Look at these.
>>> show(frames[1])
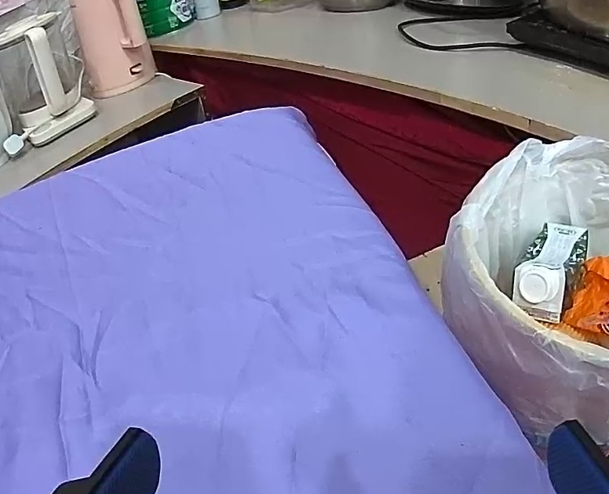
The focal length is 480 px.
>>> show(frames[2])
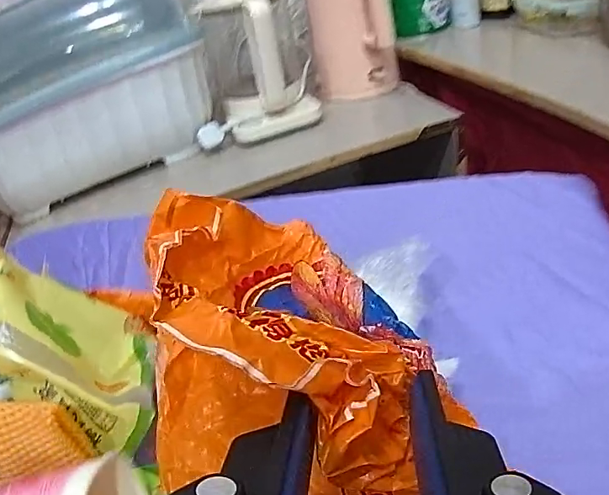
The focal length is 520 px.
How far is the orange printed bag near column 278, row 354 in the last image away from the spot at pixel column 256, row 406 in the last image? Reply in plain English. Taking depth into account, the orange printed bag near column 278, row 354 in the last image and the spot at pixel column 256, row 406 in the last image are 1.5 centimeters apart.
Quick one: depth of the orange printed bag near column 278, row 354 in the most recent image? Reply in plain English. The camera is separated from the orange printed bag near column 278, row 354 in the most recent image by 10.7 centimeters.
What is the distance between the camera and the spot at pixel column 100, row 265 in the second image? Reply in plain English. The camera sees the spot at pixel column 100, row 265 in the second image at a depth of 50.6 centimeters.
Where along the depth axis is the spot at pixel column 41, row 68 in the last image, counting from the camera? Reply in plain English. The distance from the camera to the spot at pixel column 41, row 68 in the last image is 64.6 centimeters.
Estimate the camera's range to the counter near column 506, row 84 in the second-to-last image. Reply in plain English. Looking through the camera, the counter near column 506, row 84 in the second-to-last image is about 53.2 centimeters away.
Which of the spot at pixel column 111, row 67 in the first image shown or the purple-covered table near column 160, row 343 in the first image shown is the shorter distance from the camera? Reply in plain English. Of the spot at pixel column 111, row 67 in the first image shown and the purple-covered table near column 160, row 343 in the first image shown, the lower depth value goes to the purple-covered table near column 160, row 343 in the first image shown.
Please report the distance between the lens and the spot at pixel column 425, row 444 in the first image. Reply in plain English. The depth at the spot at pixel column 425, row 444 in the first image is 26.0 centimeters.
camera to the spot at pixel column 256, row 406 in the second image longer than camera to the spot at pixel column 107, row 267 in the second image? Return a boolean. false
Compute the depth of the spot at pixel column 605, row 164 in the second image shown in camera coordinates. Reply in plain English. The depth of the spot at pixel column 605, row 164 in the second image shown is 56.8 centimeters.
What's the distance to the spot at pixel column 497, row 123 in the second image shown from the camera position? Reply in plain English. From where the picture was taken, the spot at pixel column 497, row 123 in the second image shown is about 75.1 centimeters away.
